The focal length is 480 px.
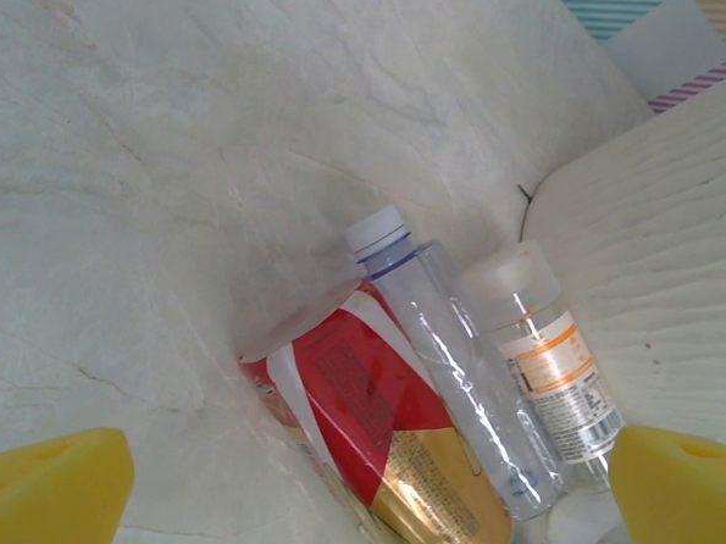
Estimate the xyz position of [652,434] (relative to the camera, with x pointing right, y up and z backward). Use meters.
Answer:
(0.051, -0.029, -0.083)

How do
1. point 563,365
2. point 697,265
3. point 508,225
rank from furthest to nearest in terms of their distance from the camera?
point 508,225 > point 563,365 > point 697,265

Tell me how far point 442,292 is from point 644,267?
11.8 cm

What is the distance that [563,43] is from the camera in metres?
0.444

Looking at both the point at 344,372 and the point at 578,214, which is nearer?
the point at 344,372

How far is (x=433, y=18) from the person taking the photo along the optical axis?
35.9 centimetres

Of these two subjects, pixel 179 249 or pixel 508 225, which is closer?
pixel 179 249

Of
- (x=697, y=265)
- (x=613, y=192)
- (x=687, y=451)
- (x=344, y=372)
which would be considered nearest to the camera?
(x=687, y=451)

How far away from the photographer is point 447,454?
206 millimetres

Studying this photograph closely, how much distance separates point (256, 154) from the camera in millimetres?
262

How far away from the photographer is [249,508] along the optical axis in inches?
8.72

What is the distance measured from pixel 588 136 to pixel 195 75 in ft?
1.136

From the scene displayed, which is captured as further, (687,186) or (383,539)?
(687,186)

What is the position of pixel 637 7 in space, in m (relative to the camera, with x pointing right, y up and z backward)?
(0.260, 0.251, -0.448)

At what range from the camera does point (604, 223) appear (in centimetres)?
29.0

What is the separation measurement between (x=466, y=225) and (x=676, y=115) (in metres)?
0.141

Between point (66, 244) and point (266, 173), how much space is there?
0.103 meters

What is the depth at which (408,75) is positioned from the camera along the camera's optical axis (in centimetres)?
33.3

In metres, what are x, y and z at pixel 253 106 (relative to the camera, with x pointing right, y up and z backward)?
(-0.061, 0.092, -0.267)

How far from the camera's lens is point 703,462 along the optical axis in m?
0.073

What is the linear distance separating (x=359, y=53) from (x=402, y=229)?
0.141 meters

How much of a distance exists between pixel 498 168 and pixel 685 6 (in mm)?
264

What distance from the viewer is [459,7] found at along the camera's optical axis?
377 mm
